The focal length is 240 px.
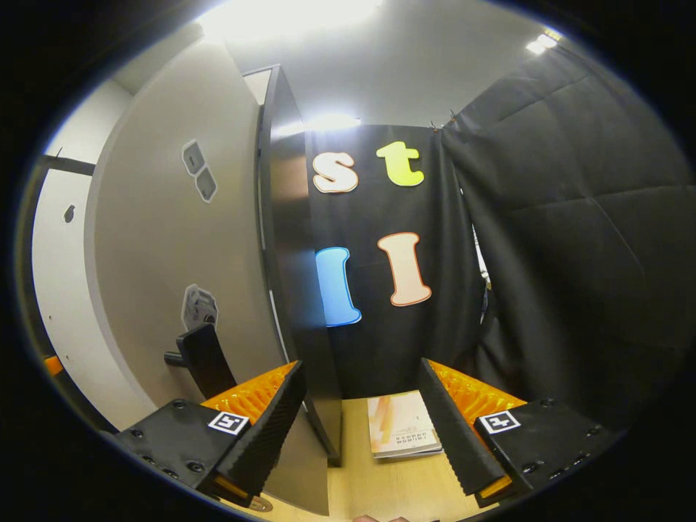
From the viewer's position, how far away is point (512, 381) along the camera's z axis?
55.4 cm

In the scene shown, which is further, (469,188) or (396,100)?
(396,100)

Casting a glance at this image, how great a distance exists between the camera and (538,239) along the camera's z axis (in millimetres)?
474

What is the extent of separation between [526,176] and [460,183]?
401mm

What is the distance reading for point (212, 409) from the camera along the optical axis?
66 millimetres

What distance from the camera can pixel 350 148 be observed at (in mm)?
892

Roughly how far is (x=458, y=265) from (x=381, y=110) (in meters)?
0.974

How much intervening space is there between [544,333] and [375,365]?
0.618 metres

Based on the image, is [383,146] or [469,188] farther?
[383,146]

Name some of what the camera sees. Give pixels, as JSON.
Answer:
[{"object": "wooden table", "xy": [390, 486]}, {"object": "black handle", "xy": [206, 359]}]

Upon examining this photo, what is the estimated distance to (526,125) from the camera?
39.6 centimetres

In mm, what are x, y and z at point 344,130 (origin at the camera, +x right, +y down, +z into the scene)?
(-26, -681, 901)

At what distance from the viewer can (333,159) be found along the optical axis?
2.846 feet

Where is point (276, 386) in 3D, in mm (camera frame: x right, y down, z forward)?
(-41, 78, 104)

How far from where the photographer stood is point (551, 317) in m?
0.435

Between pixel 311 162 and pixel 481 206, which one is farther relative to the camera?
pixel 311 162

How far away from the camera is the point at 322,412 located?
0.348 metres

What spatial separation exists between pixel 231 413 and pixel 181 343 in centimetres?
4.8
